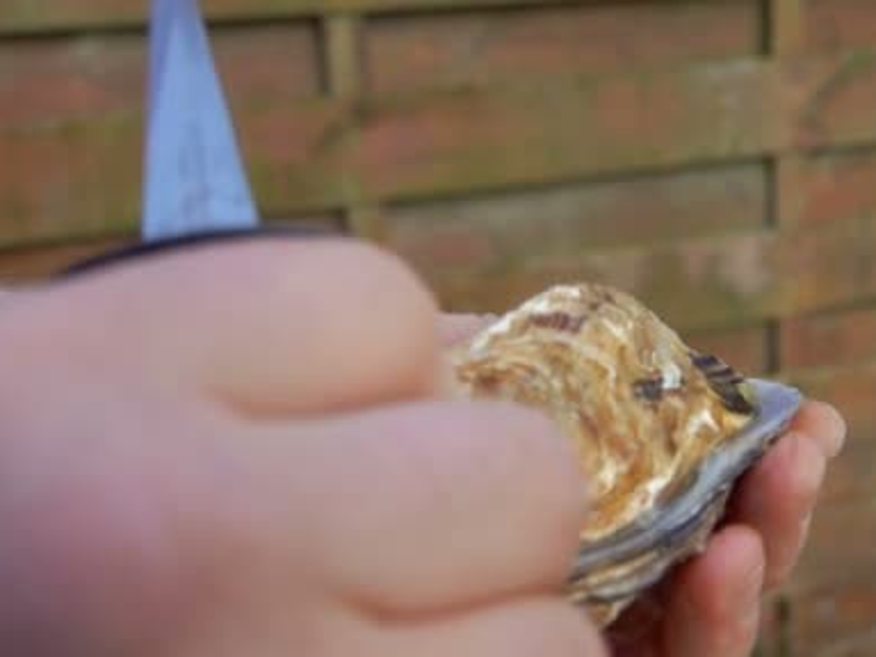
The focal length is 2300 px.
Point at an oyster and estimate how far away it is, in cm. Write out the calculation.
Location: (630, 427)
Edge pixels: (539, 295), (703, 541)
Apparent size = √((703 - 539)² + (541 - 295)²) = 296 px
Physical size ≈ 5.5 cm
Depth = focal length · physical size / apparent size = 2300 · 5.5 / 296 = 42.7 cm
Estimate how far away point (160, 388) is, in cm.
30.1
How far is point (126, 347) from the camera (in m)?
0.302
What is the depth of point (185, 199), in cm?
33.3
